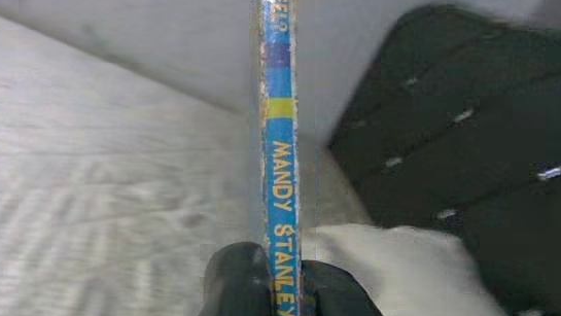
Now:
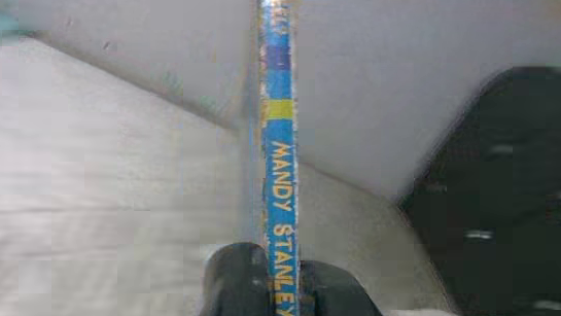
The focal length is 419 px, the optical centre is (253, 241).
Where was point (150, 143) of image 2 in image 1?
[73, 93]
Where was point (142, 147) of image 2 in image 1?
[65, 97]
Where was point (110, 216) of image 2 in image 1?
[38, 161]
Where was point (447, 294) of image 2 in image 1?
[368, 218]
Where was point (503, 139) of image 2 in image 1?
[410, 72]
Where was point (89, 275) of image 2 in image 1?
[21, 213]
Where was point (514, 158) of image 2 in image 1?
[418, 88]
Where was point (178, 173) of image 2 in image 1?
[105, 121]
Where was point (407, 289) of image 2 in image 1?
[332, 216]
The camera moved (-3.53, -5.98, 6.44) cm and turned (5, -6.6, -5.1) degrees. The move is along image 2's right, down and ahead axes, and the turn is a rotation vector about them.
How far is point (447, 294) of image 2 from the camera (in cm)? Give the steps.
In image 1: (368, 218)
Lens distortion: small
With the camera's turn undone = (368, 218) rotated by (-5, 6.6, 5.1) degrees = (422, 267)
Disparity in y = 267 - 294 = -27 px
Pixels from centre = 267 - 241 = 26 px
Depth = (focal length * move down - pixels from centre * move ahead) / disparity = (419 * (-5.98) - 26 * 6.44) / (-27) = (-2505.62 - 167.44) / (-27) = -2673.06 / (-27) = 99.0 cm
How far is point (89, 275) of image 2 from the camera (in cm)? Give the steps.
In image 1: (21, 213)
Lens distortion: small
With the camera's turn undone = (21, 213) rotated by (-5, 6.6, 5.1) degrees = (83, 233)
Disparity in y = 233 - 275 = -42 px
Pixels from centre = 233 - 241 = -8 px
Depth = (focal length * move down - pixels from centre * move ahead) / disparity = (419 * (-5.98) - (-8) * 6.44) / (-42) = (-2505.62 - (-51.52)) / (-42) = -2454.1 / (-42) = 58.4 cm
